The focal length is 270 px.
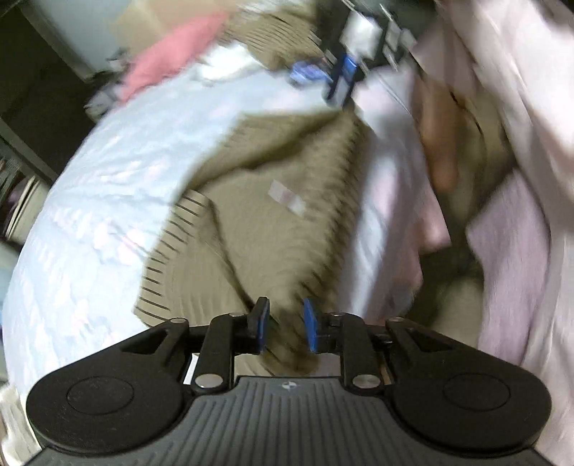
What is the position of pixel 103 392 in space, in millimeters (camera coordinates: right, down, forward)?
(-44, 36, 43)

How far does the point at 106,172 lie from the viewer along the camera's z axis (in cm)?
65.4

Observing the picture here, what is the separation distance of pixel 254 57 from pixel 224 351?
68.9 cm

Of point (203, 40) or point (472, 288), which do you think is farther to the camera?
point (203, 40)

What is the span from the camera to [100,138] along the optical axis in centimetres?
100.7

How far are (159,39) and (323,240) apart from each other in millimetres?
1890

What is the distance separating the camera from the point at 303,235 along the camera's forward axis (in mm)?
216

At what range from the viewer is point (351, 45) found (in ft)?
0.676

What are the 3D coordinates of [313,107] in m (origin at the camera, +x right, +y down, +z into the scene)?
(0.034, -0.204, 0.380)

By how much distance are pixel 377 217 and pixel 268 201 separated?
0.106 metres

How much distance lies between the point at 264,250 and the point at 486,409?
0.647 feet

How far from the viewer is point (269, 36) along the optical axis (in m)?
0.511

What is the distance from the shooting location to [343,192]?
0.786 feet

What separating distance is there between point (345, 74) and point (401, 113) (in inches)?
5.29

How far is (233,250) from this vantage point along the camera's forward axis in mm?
235

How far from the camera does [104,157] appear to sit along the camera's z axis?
76.0cm

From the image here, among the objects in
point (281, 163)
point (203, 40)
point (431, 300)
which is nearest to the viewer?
point (281, 163)

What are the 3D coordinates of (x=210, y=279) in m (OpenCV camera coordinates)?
(-0.070, 0.035, 0.223)

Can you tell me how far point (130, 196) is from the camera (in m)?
0.478

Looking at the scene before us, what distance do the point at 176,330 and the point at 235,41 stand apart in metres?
0.798

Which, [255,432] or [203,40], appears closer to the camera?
[255,432]

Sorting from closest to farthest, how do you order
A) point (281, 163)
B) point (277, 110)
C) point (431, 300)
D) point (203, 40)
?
point (281, 163), point (277, 110), point (431, 300), point (203, 40)

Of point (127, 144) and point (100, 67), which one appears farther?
point (100, 67)
